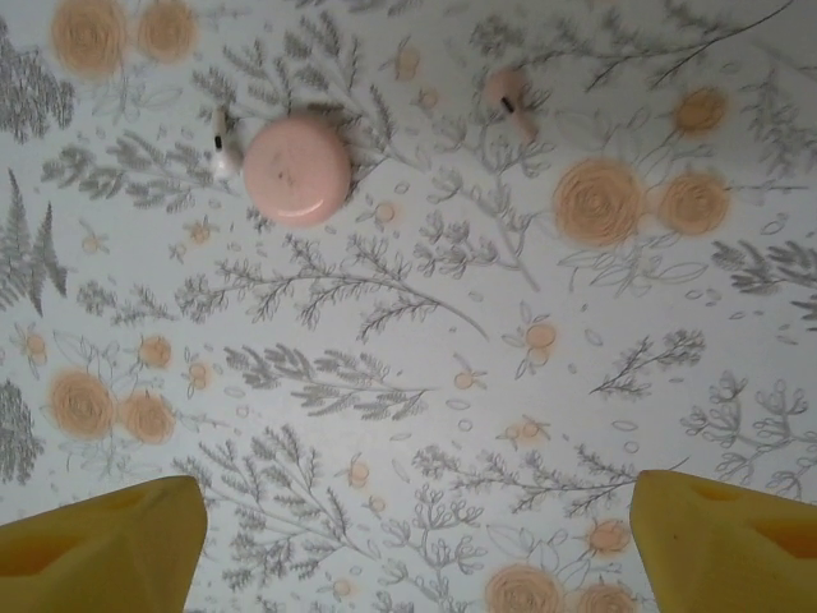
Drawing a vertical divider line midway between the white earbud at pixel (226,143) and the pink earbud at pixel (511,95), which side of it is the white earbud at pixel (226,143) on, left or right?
left
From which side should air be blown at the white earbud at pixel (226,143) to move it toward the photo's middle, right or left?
left
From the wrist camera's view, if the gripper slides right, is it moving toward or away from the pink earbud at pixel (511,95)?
toward
